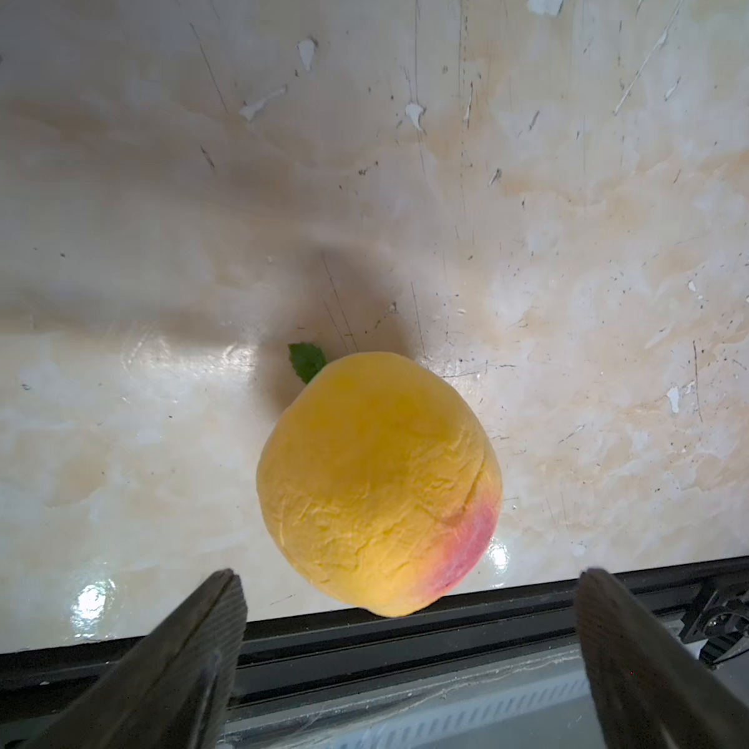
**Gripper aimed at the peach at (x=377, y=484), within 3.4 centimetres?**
yes

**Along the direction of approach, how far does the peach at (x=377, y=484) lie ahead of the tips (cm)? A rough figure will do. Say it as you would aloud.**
two centimetres

